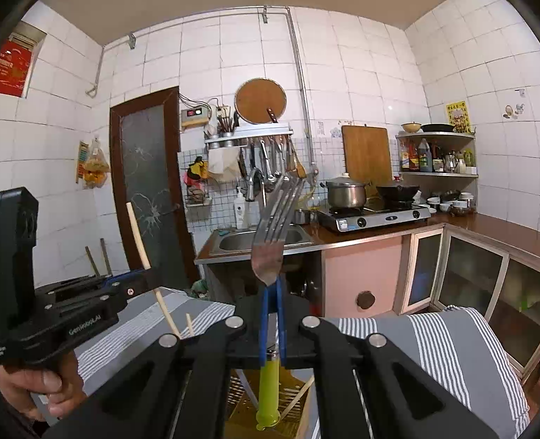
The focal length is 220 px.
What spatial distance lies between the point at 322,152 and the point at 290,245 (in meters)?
0.817

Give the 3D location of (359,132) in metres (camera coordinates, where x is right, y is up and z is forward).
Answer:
(0.692, 0.671, 1.469)

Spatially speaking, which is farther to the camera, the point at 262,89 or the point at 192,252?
the point at 192,252

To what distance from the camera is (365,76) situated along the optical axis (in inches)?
55.36

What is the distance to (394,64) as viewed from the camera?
55.00 inches

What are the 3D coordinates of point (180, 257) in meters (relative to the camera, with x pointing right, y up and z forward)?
(-0.694, -0.295, 1.562)

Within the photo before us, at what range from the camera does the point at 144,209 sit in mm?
1468

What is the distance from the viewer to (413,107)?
4.881ft

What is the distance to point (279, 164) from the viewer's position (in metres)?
1.423

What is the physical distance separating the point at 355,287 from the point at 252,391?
43.16 inches

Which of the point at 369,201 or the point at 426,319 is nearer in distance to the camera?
the point at 426,319

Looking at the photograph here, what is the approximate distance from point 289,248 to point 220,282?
1.370ft

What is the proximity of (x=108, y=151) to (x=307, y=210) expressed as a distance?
1644 millimetres

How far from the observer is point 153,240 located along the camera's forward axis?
5.000 ft

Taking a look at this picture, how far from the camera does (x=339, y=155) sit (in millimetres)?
1507

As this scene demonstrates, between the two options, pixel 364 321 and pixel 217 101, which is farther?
pixel 217 101

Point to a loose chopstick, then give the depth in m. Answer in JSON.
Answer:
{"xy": [298, 397], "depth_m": 0.173}

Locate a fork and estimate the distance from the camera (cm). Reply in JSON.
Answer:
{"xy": [270, 246], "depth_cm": 12.0}

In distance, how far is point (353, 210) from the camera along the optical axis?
4.025 feet
